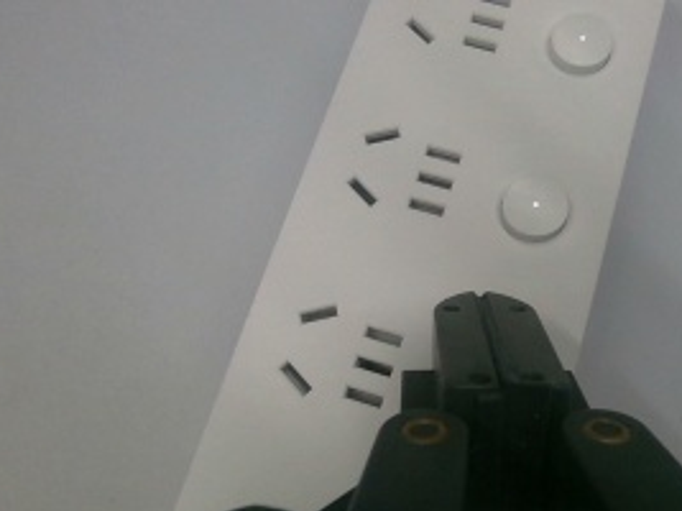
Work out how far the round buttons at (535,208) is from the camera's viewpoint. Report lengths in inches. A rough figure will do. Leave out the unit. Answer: 5
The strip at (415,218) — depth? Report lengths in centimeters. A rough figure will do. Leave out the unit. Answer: 12
